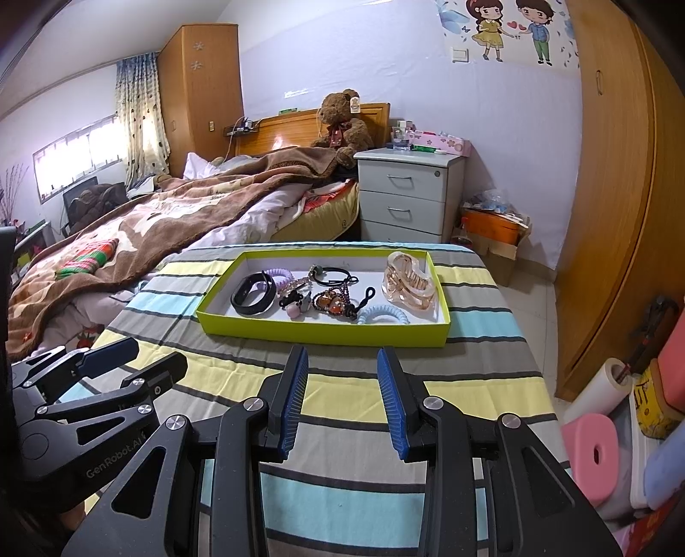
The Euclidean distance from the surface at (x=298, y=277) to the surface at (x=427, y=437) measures three hundred twenty-eight millimetres.
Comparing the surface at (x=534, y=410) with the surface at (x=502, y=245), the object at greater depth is the surface at (x=502, y=245).
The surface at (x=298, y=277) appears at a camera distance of three hundred seventy-eight millimetres.
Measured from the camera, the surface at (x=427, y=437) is sixty-seven millimetres away.
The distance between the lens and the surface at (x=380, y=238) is one thousand one hundred eighty-eight millimetres.
